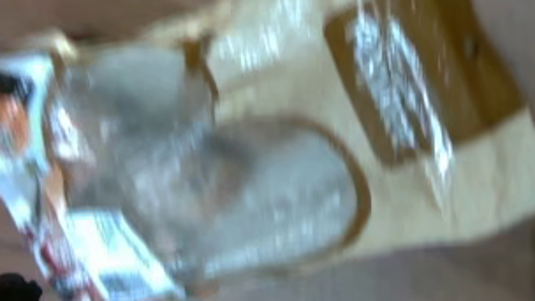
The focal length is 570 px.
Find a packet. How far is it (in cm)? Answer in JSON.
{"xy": [291, 136], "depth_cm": 23.1}
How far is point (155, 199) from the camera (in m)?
0.24
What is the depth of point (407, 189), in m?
0.24
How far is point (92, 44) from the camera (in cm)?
25.6
